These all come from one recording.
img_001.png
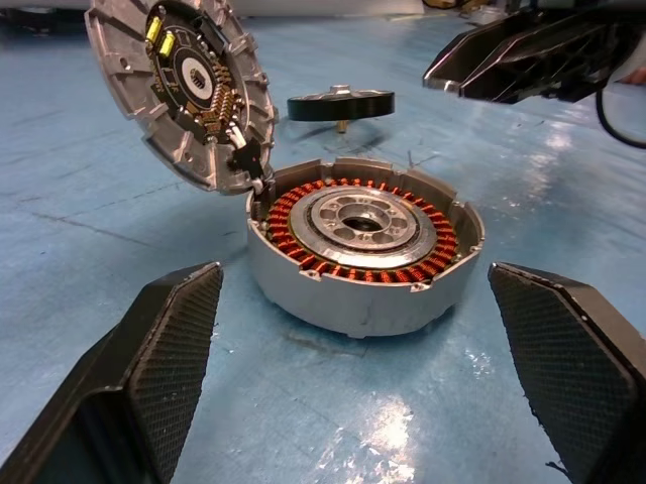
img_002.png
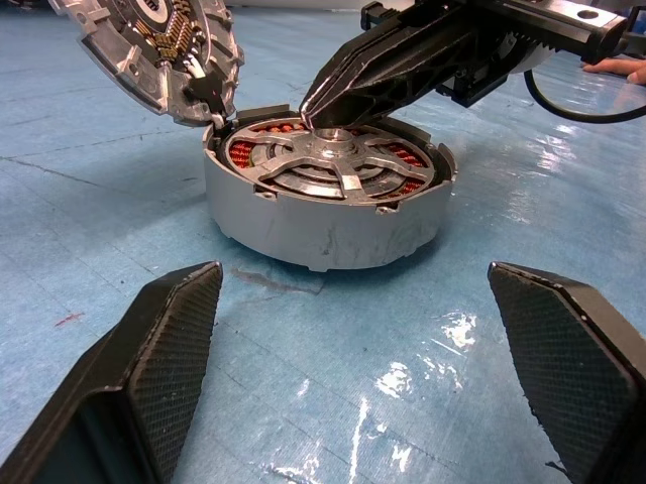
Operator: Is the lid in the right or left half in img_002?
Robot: left
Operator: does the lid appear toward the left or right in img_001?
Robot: left
